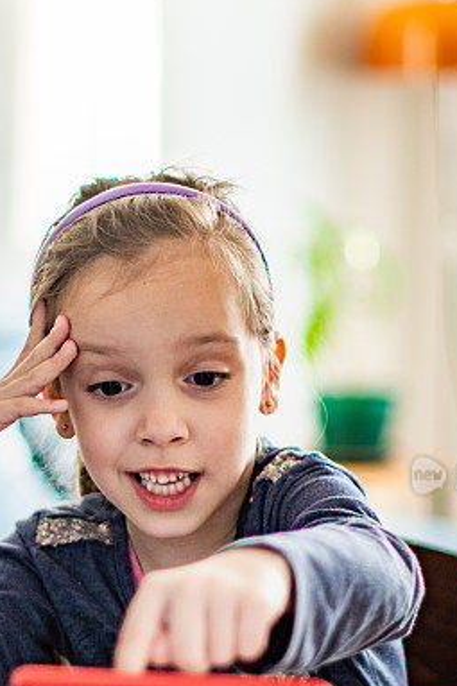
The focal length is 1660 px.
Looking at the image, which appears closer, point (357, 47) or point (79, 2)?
point (79, 2)

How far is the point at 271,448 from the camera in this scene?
1.24 metres

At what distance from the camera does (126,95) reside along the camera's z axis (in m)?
3.81

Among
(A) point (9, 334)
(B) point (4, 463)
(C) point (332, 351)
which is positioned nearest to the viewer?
(B) point (4, 463)

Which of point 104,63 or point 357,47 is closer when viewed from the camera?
point 104,63

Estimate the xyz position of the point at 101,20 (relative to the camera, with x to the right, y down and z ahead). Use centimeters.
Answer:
(-28, -71, 375)

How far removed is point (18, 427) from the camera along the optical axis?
271cm

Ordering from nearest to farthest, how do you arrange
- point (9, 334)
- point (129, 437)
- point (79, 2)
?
point (129, 437), point (9, 334), point (79, 2)

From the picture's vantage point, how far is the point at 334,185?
465 cm

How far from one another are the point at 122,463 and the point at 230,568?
1.26ft

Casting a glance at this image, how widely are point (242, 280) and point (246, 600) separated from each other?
1.65ft

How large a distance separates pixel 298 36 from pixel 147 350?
11.5ft

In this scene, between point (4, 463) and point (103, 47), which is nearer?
point (4, 463)

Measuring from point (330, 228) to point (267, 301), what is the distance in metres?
3.12

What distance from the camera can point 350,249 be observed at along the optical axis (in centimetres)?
447

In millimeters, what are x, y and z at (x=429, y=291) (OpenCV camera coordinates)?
(577, -148, 4809)

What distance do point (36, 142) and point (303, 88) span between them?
45.2 inches

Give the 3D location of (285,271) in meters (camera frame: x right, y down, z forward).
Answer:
(0.15, -0.19, 4.38)

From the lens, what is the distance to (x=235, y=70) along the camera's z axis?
13.8 ft

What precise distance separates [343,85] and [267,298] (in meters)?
3.58

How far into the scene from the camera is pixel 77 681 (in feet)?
1.97

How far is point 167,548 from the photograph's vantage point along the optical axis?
1.17 meters

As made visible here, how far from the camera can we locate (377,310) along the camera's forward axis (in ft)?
14.8
